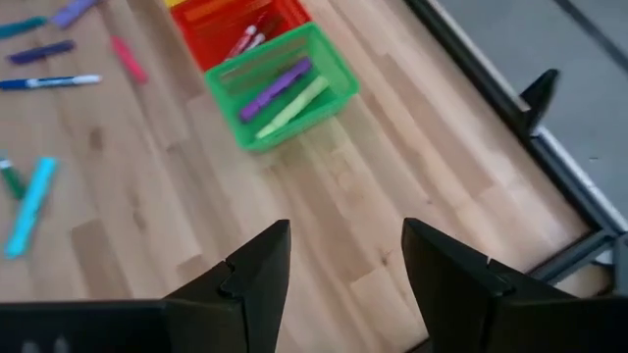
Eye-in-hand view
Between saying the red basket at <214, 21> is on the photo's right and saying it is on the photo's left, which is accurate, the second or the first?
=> The second
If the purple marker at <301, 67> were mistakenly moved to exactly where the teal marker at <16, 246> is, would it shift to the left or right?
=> Left
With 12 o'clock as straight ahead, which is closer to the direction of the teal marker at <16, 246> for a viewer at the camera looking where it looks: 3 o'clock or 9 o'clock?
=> 9 o'clock
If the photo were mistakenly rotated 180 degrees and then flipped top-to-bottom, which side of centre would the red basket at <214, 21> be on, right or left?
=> Right
